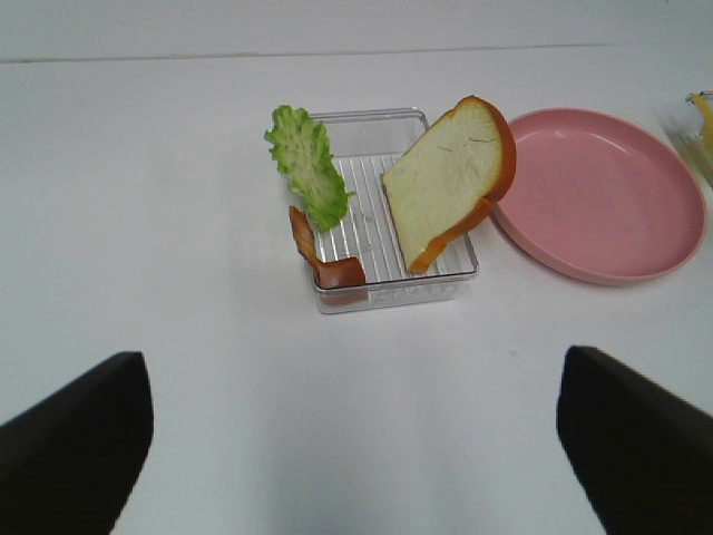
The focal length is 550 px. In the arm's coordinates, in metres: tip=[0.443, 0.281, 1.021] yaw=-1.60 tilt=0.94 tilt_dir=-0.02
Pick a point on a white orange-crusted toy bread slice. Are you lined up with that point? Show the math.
White orange-crusted toy bread slice: at (446, 190)
Where the gripper would land, going straight down: (346, 533)
Error right in the image ≈ 0.079 m
Error up in the image ≈ 0.244 m
Image right, in the arm's axes = (cos(yaw), sin(yaw)) = (cos(-1.60), sin(-1.60)) = (-0.029, -1.000)
Image up, in the arm's axes = (-sin(yaw), cos(yaw)) = (1.000, -0.029)
Move = error right × image right + error up × image up = 0.079 × (-0.029, -1.000) + 0.244 × (1.000, -0.029) = (0.242, -0.086) m
New position = tip + move = (0.443, 0.281) + (0.242, -0.086) = (0.685, 0.195) m
Length of the move = √(0.242² + (-0.086)²) = 0.257 m
Lined up (within 0.02 m)? 0.257 ≥ 0.02, so no
